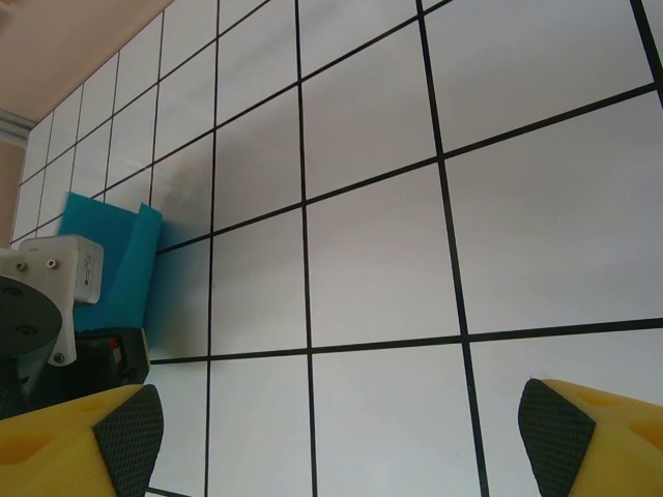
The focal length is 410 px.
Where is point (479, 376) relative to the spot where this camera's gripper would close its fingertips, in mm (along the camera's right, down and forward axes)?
(69, 25, 104)

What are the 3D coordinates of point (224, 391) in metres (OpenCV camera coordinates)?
(-0.078, 0.102, 0.299)

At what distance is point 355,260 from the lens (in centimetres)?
25.2

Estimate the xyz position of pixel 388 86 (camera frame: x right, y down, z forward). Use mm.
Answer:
(37, -107, 261)

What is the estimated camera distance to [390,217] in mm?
243

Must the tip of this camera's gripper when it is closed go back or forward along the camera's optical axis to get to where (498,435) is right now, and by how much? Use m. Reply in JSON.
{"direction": "forward", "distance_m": 0.094}

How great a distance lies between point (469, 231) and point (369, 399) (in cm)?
10.7

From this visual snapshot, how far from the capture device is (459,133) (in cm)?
22.6

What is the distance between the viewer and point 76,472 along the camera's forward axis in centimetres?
6.5

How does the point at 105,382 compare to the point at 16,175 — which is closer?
the point at 105,382

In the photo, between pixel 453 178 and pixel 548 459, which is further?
pixel 453 178

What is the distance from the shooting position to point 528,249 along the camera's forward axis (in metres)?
0.194

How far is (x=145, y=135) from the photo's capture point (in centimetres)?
44.5

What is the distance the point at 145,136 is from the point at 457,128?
353mm

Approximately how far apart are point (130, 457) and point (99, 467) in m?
0.011

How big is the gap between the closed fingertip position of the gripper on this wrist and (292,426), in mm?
182

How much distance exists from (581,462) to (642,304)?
126mm

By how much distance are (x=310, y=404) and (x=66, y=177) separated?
1.665 ft

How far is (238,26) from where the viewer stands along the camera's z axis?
1.228ft

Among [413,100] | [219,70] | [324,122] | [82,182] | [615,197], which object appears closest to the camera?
[615,197]

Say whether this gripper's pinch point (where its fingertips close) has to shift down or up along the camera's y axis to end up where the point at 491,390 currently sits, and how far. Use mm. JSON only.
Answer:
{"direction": "down", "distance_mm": 31}

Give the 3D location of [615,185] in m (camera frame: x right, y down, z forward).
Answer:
(0.125, -0.029, 0.178)

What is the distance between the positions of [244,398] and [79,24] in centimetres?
54.6

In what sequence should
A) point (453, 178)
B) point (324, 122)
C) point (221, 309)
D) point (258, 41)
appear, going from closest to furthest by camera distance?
point (453, 178) → point (324, 122) → point (221, 309) → point (258, 41)

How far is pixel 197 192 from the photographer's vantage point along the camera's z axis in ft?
1.200

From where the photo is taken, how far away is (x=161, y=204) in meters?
0.398
